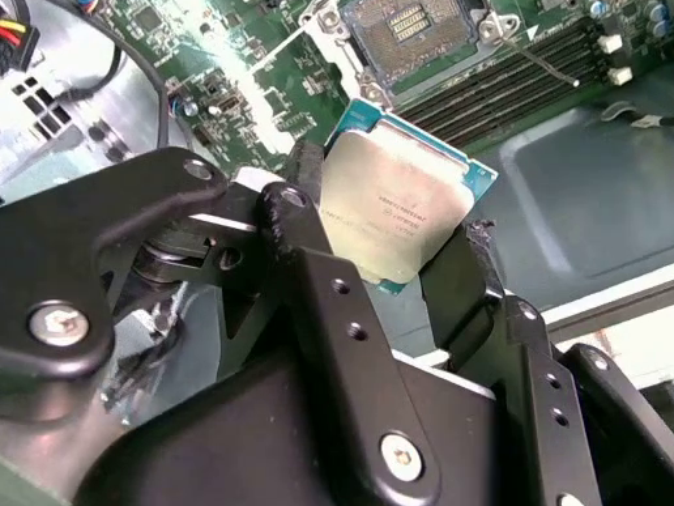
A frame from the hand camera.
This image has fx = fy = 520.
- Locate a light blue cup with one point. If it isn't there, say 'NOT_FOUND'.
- NOT_FOUND
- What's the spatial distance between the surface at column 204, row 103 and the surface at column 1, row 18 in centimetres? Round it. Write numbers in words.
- Ten centimetres
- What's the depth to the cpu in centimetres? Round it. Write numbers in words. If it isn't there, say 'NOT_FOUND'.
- Fourteen centimetres
